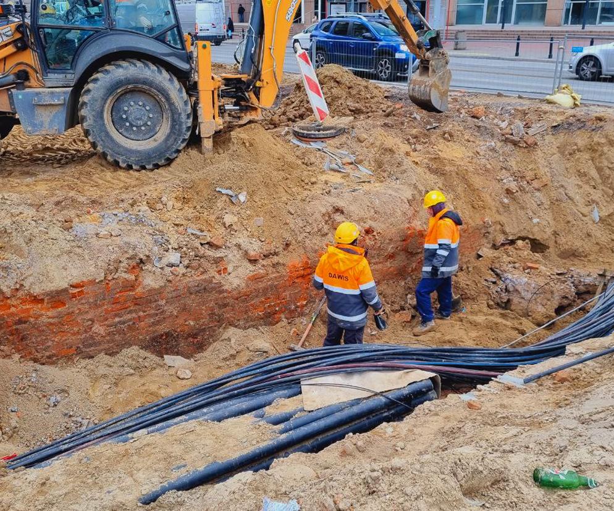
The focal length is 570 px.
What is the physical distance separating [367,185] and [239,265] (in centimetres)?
244

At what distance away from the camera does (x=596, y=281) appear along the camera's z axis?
7.89 meters

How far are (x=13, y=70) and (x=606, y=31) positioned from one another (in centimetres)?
2329

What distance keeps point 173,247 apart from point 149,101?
2355 mm

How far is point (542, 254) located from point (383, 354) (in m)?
5.07

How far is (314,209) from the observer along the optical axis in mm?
7434

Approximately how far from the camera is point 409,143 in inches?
367

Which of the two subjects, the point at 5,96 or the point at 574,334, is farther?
the point at 5,96

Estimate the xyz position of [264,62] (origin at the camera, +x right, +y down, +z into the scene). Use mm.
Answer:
(-627, -2871, 8508)

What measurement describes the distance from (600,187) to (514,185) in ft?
4.77

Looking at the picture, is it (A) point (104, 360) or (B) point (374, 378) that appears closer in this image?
(B) point (374, 378)

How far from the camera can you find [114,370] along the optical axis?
237 inches

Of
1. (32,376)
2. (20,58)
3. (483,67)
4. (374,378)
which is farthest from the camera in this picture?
(483,67)

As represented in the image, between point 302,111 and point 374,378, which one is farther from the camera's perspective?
point 302,111

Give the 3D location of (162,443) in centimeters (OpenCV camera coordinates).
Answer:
(-105, 137, 417)

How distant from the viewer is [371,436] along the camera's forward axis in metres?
3.99

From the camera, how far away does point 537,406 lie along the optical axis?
4.17 meters

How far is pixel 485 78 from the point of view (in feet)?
50.3

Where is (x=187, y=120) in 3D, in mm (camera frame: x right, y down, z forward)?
(-1631, -1850, 7828)

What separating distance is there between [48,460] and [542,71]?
14.7 metres

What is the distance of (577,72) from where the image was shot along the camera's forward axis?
50.8 feet

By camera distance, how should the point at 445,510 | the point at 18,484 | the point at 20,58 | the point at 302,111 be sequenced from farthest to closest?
the point at 302,111 > the point at 20,58 > the point at 18,484 > the point at 445,510

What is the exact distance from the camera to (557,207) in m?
9.21
